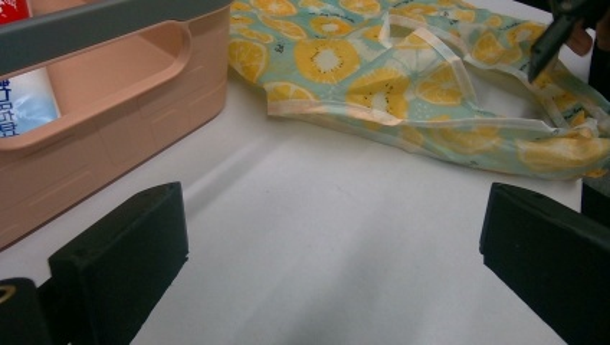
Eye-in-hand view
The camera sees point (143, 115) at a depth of 15.5 centimeters.
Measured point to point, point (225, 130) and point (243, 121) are 1.5 centimeters apart.
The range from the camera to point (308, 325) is 13.9 centimeters.
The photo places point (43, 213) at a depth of 14.2 centimeters.
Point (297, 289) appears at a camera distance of 14.8 centimeters.
